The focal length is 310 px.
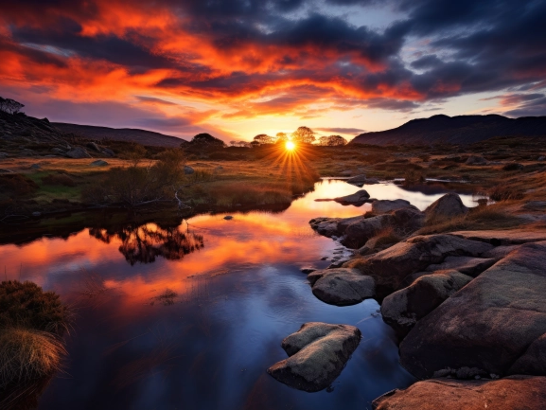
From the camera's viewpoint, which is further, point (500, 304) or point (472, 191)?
point (472, 191)

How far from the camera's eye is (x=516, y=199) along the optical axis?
84.4 ft

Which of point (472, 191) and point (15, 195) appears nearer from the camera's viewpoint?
point (15, 195)

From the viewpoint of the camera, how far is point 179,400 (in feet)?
32.6

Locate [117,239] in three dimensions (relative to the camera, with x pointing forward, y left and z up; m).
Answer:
(28.45, 13.99, -3.09)

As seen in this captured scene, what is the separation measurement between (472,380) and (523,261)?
5148 millimetres

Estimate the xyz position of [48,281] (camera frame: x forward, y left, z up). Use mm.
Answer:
(19355, 13678, -4688)

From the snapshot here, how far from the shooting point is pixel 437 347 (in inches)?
392

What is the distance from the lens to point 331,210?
129ft

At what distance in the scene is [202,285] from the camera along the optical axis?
18.3 meters

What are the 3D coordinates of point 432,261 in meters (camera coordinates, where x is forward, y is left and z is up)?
(14.78, -7.75, -2.75)

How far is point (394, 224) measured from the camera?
80.4ft

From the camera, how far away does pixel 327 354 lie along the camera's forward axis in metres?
10.8

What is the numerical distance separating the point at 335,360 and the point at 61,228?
30.6m

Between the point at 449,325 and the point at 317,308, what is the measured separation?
6456mm

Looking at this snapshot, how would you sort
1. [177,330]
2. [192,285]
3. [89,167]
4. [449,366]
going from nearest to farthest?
[449,366]
[177,330]
[192,285]
[89,167]

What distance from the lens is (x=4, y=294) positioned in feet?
45.3

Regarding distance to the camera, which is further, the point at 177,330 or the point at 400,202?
the point at 400,202

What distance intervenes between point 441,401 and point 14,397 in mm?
12583

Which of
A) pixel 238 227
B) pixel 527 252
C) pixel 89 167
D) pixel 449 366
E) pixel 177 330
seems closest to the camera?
pixel 449 366

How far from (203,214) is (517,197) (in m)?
32.1

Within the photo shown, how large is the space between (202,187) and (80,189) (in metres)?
15.9

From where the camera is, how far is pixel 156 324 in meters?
14.2
